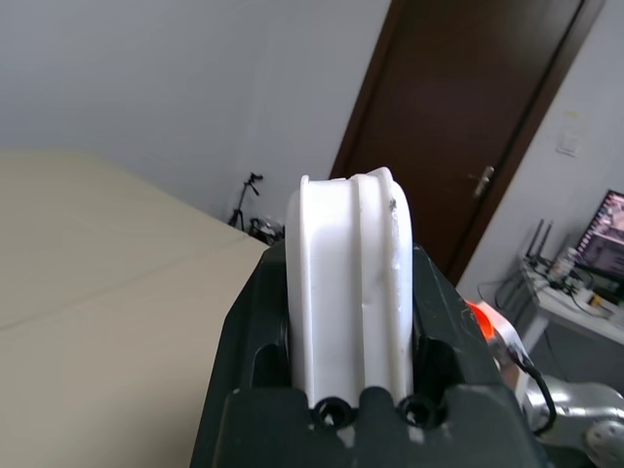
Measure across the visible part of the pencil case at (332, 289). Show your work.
Actual size ≈ 2.7 cm
Edges: (288, 291), (412, 286)
Size in pixels = √((412 − 288)² + (291 − 286)²) = 124 px
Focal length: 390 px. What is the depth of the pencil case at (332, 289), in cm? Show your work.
Distance from the camera = focal length × actual size / size in pixels = 390 × 2.7 / 124 = 8.5 cm
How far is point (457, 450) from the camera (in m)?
0.057
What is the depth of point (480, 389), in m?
0.066
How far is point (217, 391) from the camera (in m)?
0.070
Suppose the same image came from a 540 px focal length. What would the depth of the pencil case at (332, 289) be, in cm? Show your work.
Distance from the camera = focal length × actual size / size in pixels = 540 × 2.7 / 124 = 11.8 cm
